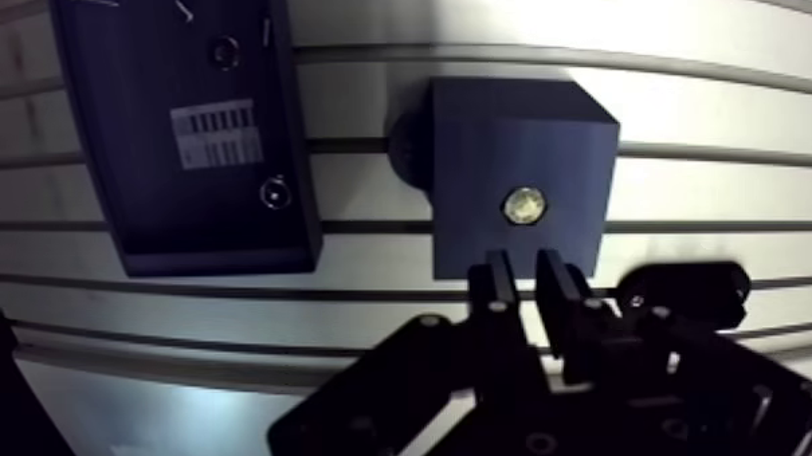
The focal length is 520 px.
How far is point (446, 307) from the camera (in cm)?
32.3
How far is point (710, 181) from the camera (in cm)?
28.0
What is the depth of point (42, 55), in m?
0.233
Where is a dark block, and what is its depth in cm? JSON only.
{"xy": [528, 134], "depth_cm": 19.4}
